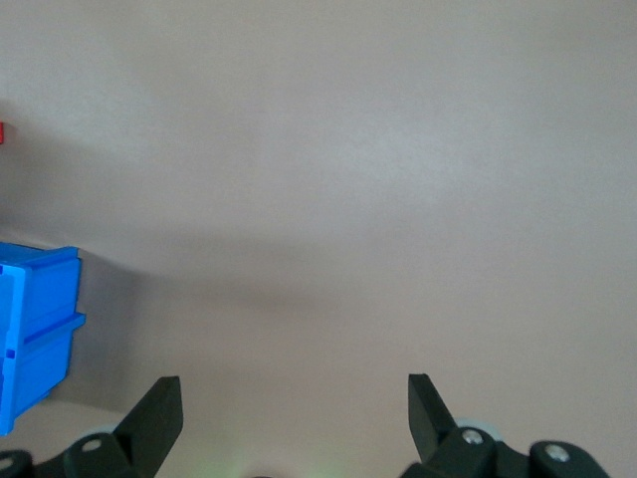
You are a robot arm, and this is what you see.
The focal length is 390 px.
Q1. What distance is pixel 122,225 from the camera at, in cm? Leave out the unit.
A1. 65.6

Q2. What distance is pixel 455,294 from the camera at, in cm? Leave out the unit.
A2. 64.8

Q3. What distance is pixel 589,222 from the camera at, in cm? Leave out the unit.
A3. 62.3

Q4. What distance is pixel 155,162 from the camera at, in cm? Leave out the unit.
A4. 63.9

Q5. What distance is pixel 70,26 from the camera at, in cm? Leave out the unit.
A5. 61.5

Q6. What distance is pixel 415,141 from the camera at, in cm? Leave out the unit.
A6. 61.7

